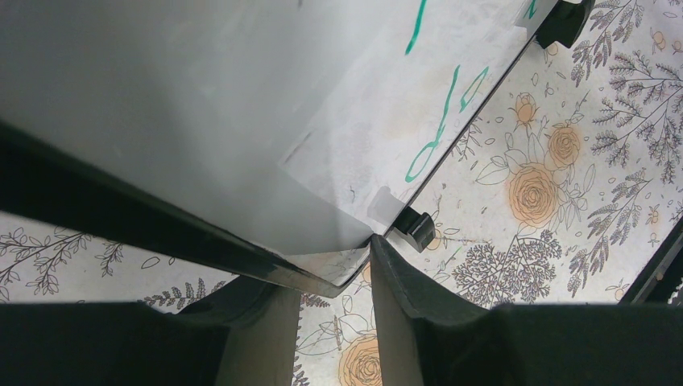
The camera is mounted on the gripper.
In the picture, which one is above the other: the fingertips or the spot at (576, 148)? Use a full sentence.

In the picture, the spot at (576, 148) is above the fingertips.

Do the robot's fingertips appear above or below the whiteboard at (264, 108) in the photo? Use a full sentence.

In the photo, the robot's fingertips are below the whiteboard at (264, 108).

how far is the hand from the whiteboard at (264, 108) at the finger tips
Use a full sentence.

Distance from the claw tips to the whiteboard at (264, 108) is estimated at 4.2 in.

